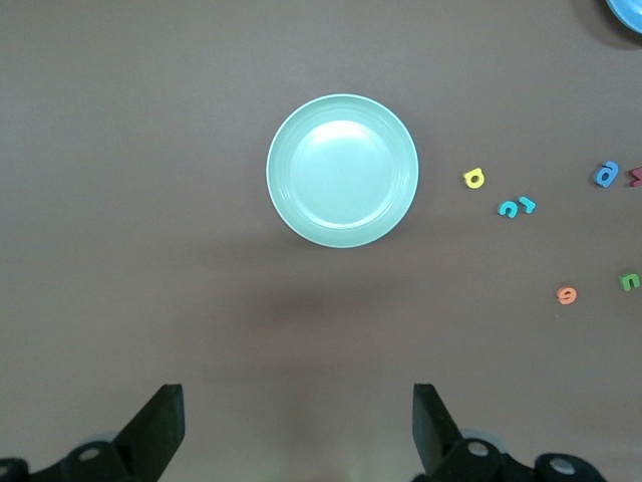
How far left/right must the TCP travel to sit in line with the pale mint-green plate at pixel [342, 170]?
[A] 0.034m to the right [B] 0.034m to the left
[A] 0.034m to the right
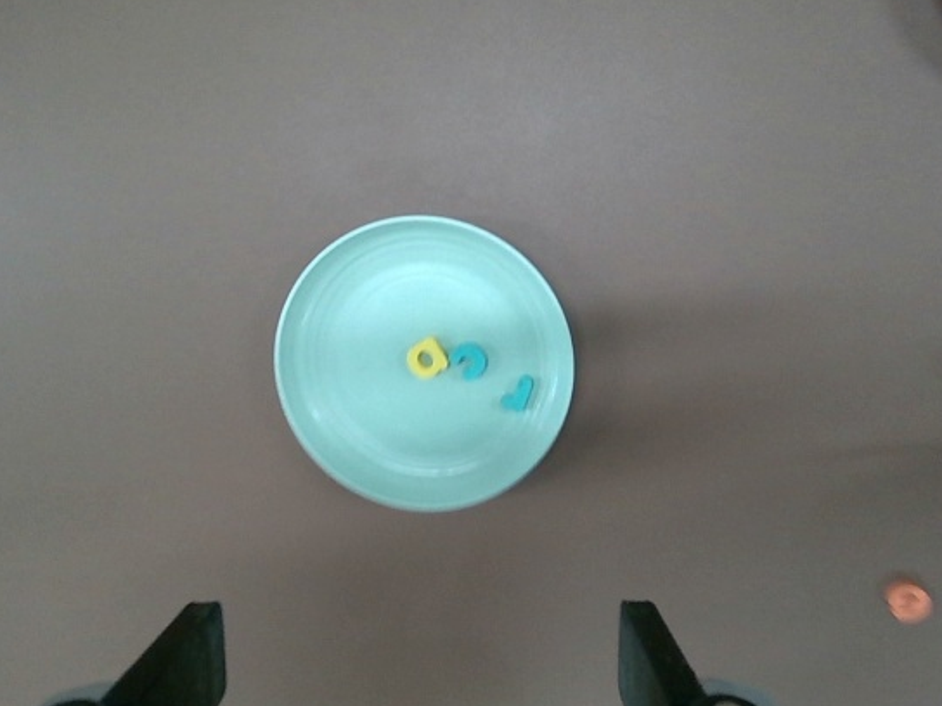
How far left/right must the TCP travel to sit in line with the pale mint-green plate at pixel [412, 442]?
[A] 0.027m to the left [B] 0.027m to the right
[A] 0.027m to the left
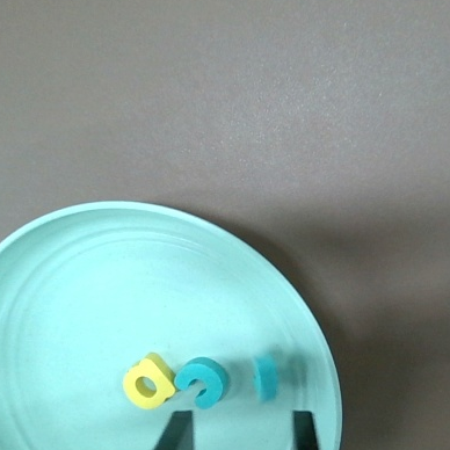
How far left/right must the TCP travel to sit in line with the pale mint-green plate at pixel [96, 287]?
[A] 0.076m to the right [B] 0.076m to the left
[B] 0.076m to the left
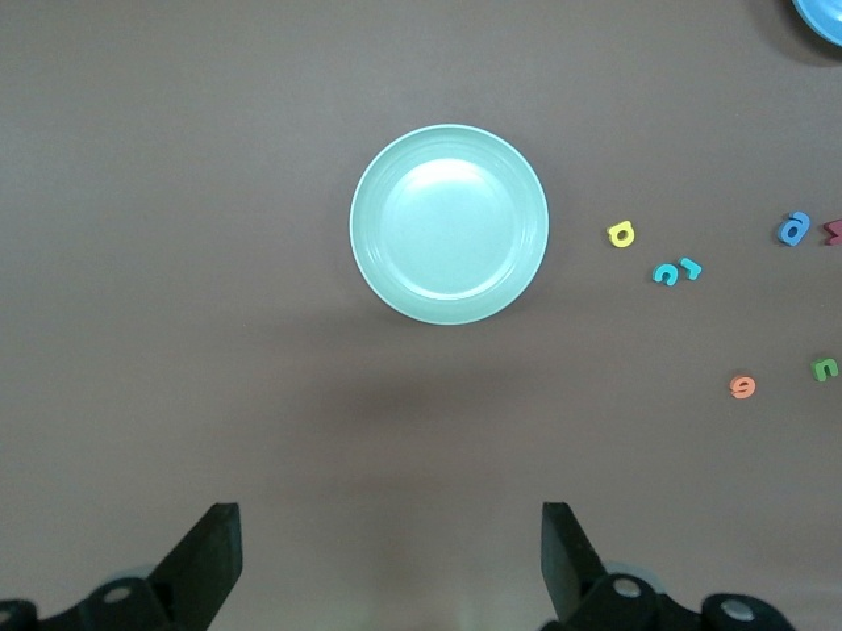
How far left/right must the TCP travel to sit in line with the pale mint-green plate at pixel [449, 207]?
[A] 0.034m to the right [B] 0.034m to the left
[A] 0.034m to the right
